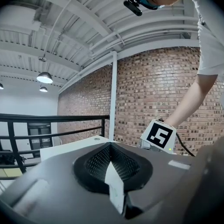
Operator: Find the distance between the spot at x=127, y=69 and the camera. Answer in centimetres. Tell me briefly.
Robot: From where the picture was taken, the spot at x=127, y=69 is about 130.4 cm away.
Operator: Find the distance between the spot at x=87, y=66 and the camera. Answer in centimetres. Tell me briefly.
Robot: From where the picture was taken, the spot at x=87, y=66 is about 189.9 cm away.
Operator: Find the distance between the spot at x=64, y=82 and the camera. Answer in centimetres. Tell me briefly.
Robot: From where the picture was taken, the spot at x=64, y=82 is about 343.1 cm away.
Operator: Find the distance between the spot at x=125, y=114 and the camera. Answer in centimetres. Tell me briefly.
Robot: From where the picture was taken, the spot at x=125, y=114 is about 129.6 cm away.
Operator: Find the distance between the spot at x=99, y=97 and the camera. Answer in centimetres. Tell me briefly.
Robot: From where the picture was taken, the spot at x=99, y=97 is about 174.2 cm away.
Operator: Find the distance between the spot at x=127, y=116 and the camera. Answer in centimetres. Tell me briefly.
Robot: From where the picture was taken, the spot at x=127, y=116 is about 126.5 cm away.
